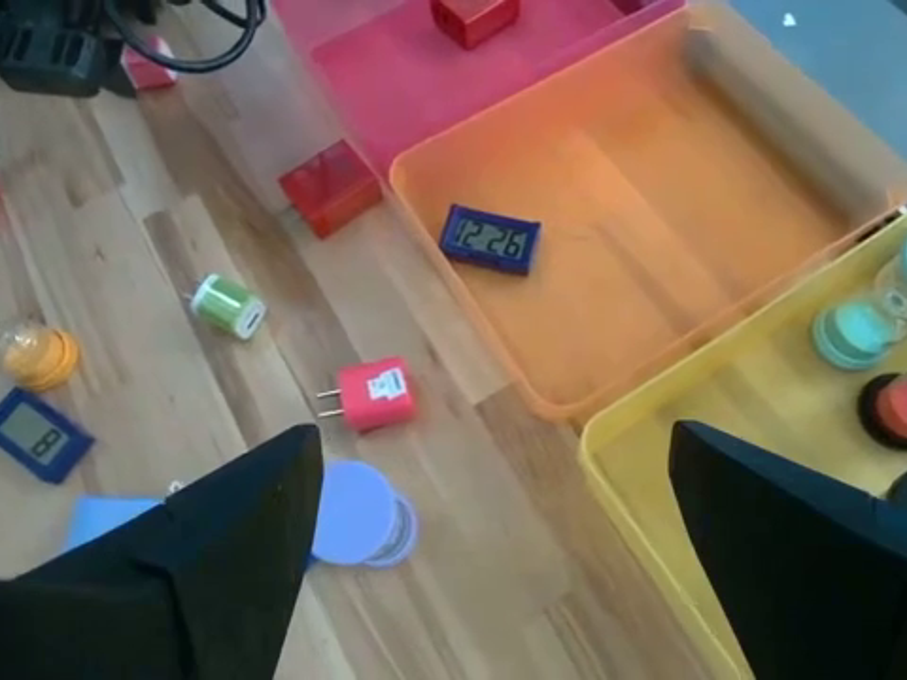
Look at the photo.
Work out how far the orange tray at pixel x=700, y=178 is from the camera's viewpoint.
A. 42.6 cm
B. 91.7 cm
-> A
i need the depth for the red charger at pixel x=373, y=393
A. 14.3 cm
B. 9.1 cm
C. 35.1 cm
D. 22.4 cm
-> C
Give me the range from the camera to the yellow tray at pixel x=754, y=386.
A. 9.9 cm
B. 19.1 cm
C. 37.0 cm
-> C
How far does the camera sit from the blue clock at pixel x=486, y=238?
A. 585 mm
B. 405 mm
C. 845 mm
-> B
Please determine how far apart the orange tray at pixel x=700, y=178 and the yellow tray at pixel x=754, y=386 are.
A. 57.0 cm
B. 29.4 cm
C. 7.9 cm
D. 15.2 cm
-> D
